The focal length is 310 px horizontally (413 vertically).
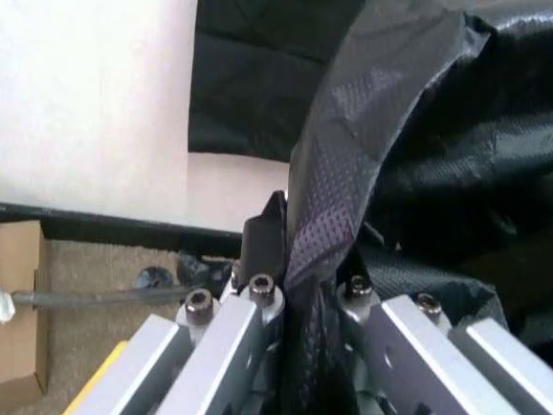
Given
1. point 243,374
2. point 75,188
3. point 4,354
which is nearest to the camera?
point 243,374

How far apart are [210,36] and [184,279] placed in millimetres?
325

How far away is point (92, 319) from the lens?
1.512 feet

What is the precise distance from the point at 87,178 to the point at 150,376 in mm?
475

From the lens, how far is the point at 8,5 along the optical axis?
12.83 inches

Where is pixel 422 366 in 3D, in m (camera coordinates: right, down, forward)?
(0.031, 0.025, 0.067)

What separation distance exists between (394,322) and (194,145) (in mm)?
368

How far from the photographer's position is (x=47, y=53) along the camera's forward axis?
0.357 metres

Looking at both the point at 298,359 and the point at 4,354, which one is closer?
the point at 298,359

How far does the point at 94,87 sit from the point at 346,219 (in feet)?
1.347

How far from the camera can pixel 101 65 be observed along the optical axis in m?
0.375

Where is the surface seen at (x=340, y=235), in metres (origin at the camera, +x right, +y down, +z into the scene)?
(0.018, 0.006, 0.088)

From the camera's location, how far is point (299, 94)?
0.405 meters

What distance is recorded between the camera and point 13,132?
0.401m

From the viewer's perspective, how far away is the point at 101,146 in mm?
436

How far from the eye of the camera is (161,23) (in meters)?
0.362

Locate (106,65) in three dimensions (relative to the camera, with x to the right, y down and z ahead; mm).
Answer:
(-211, -132, 376)

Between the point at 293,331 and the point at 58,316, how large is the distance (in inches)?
19.39

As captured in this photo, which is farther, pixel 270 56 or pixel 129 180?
pixel 129 180

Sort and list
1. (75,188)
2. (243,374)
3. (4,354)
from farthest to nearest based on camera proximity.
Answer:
(75,188)
(4,354)
(243,374)

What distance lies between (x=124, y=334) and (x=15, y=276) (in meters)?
0.156

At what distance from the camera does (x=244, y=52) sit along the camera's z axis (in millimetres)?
366

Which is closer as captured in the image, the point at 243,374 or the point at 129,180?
the point at 243,374
